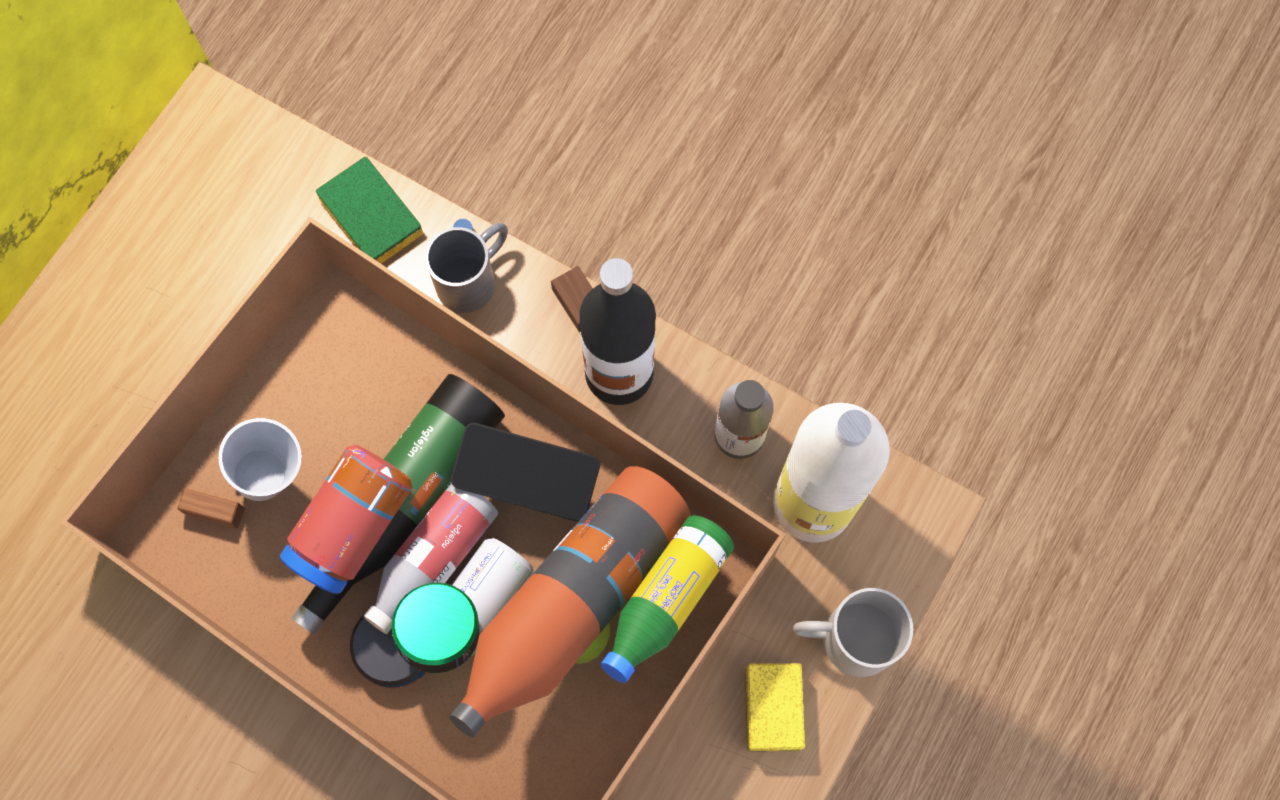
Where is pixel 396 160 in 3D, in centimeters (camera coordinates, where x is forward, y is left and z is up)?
(260.6, 42.3, 41.6)

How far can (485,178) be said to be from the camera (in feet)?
8.52

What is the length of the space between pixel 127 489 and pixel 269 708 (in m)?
0.27

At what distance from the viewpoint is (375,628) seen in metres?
1.54

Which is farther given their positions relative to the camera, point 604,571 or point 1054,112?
point 1054,112

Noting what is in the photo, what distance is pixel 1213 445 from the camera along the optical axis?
2468 millimetres

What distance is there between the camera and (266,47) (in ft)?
8.75

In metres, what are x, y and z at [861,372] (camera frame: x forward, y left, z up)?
(2.501, -0.369, 0.046)

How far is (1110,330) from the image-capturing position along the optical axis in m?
2.52

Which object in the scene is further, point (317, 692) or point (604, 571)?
point (317, 692)

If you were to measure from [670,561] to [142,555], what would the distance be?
0.58 m

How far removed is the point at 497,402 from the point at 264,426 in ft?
0.84

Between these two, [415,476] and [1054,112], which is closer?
[415,476]

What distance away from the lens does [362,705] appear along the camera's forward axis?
1.56 metres

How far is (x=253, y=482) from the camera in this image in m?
1.58

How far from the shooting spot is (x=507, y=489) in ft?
5.05

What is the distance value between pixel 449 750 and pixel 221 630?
26.3 cm
